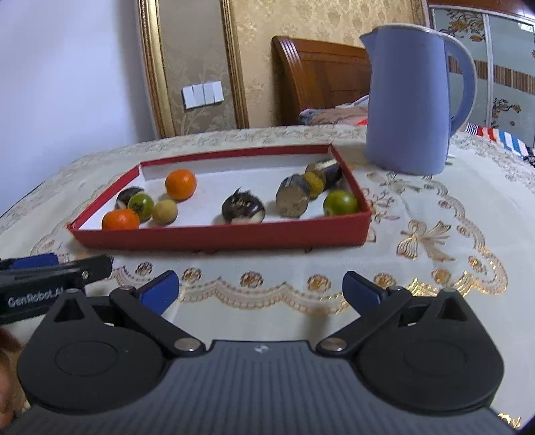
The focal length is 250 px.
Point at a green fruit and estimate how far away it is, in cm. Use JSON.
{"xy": [338, 203], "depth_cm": 21.7}
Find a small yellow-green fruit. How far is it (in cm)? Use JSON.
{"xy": [164, 212], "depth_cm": 25.8}
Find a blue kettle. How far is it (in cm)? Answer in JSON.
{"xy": [411, 122], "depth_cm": 29.3}
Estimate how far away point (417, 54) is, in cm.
24.2
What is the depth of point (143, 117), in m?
0.893
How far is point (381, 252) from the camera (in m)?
0.198
